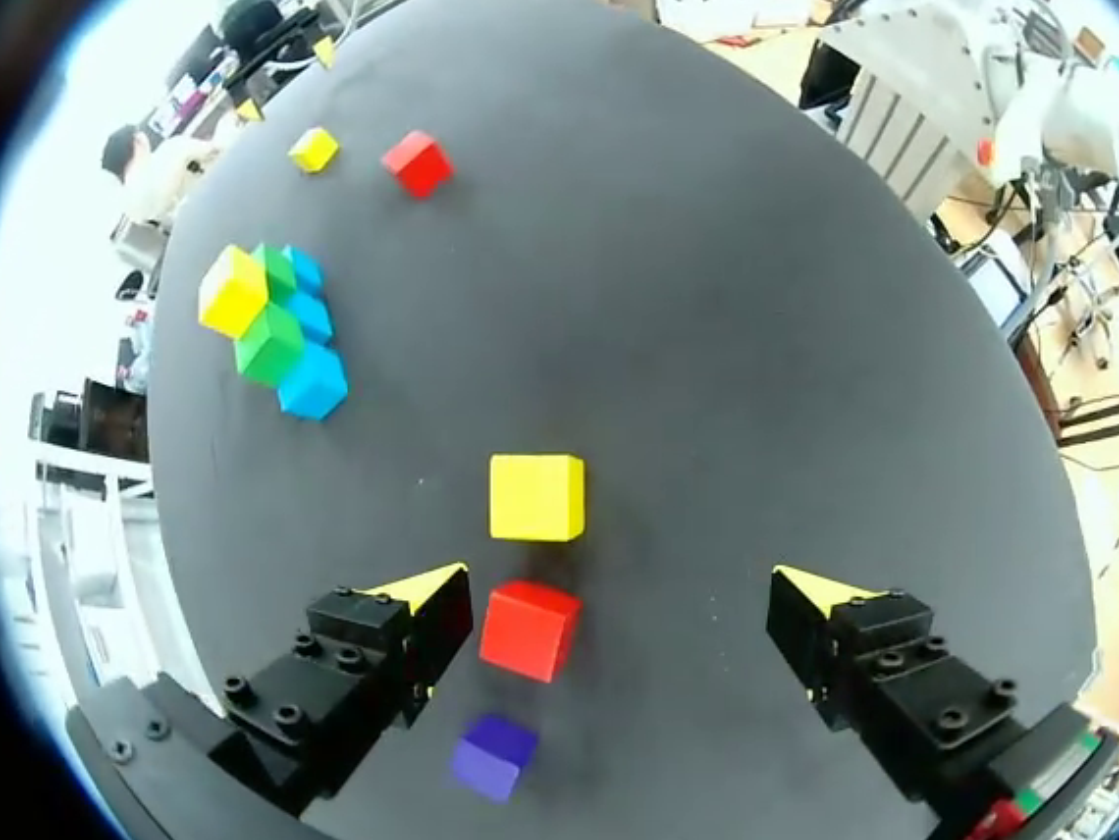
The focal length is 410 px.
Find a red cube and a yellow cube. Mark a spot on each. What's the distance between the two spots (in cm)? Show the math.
Red cube: pixel (417, 161), depth ≈ 19.2 cm
Yellow cube: pixel (534, 489), depth ≈ 14.8 cm
Offset in the image plane ≈ 20.4 cm
Depth offset = 19.2 - 14.8 = 4.4 cm
Distance = sqrt(offset in the image plane^2 + depth offset^2) = sqrt(20.4^2 + 4.4^2) = 20.9 cm
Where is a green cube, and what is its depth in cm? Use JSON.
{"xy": [269, 348], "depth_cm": 14.7}
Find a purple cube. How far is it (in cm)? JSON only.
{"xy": [495, 746], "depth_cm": 13.4}
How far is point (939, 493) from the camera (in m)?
0.151
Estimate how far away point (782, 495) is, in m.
0.163
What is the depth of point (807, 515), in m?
0.160
